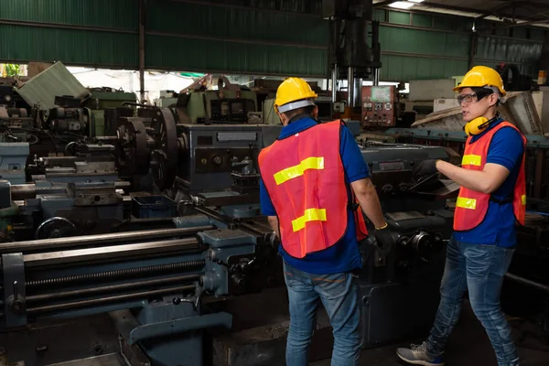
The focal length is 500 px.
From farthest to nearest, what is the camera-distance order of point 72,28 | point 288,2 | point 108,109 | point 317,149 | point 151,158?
point 288,2 > point 72,28 > point 108,109 > point 151,158 > point 317,149

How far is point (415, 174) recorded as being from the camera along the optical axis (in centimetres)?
197

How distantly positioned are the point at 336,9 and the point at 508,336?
543cm

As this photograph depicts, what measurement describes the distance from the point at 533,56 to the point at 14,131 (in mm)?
11113

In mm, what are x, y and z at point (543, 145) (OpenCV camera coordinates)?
(1880, -259, 3498)

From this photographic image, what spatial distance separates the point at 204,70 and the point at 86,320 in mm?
6368

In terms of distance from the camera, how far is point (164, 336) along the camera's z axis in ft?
5.42

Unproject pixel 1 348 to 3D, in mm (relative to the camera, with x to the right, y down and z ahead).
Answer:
(-795, 481, 1460)

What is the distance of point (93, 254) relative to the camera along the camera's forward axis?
1497 millimetres

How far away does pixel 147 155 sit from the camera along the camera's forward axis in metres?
2.74

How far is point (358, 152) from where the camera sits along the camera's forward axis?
4.27 ft

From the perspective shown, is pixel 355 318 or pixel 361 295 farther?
pixel 361 295

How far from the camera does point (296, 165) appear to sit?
4.35 ft

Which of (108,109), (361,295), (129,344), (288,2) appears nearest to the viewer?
(129,344)

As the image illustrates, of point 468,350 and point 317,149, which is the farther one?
point 468,350

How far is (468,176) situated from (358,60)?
16.7ft

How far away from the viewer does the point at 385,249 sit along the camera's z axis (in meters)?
1.85

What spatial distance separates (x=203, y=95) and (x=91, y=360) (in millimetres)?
4434

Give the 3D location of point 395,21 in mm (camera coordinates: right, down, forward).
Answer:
(2339, -3115, 9672)

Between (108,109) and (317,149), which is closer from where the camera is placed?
(317,149)

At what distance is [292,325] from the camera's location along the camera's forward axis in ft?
4.74

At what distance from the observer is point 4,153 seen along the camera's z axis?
270cm

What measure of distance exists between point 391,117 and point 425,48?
480 cm
